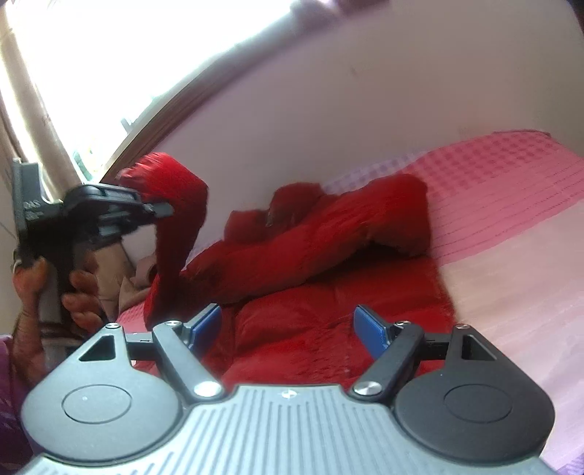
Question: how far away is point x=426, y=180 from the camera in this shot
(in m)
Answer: about 0.400 meters

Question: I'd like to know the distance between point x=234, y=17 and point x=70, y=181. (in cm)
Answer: about 80.6 centimeters

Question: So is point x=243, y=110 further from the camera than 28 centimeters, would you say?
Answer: yes

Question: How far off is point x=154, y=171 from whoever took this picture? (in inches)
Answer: about 10.9 inches

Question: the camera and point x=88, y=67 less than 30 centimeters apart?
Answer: no

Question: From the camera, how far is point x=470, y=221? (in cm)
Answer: about 28.9 centimeters

